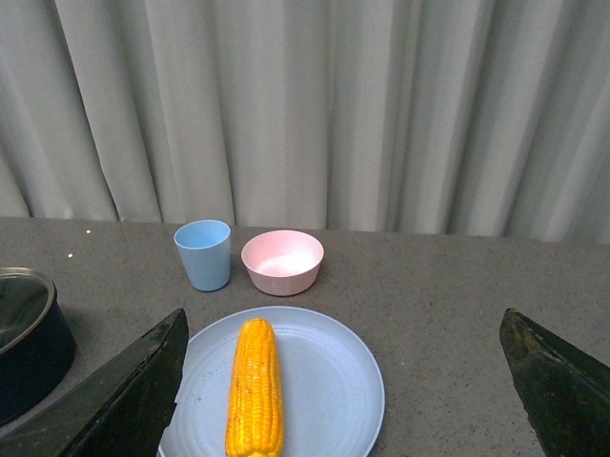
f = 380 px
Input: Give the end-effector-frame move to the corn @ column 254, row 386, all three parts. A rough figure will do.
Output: Left 6 cm, down 23 cm, forward 16 cm.
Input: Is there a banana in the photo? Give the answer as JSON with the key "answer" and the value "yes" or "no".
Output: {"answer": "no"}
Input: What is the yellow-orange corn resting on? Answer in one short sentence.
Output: The corn is resting on a pale round plate.
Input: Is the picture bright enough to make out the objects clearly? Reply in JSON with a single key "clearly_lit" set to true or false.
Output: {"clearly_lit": true}
